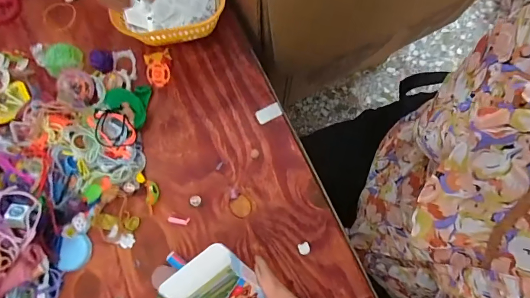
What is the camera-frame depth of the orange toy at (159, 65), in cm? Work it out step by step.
Opposite edges: (157, 51), (157, 87)
Physical size across the line of sight ≈ 4.6 cm
Size in the image = 87 - 51 = 36 px
Focal length ≈ 340 px
Distance from the camera = focal length * physical size / size in the image = 340 * 4.6 / 36 = 43.4 cm
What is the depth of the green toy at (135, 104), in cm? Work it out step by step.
Opposite edges: (104, 99), (150, 99)
Physical size across the line of sight ≈ 5.7 cm
Size in the image = 150 - 104 = 46 px
Distance from the camera = focal length * physical size / size in the image = 340 * 5.7 / 46 = 42.1 cm
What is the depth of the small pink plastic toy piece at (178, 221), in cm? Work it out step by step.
Opposite edges: (167, 219), (189, 221)
Physical size across the line of sight ≈ 2.6 cm
Size in the image = sqrt((189 - 167)^2 + (221 - 219)^2) = 22 px
Distance from the camera = focal length * physical size / size in the image = 340 * 2.6 / 22 = 40.2 cm
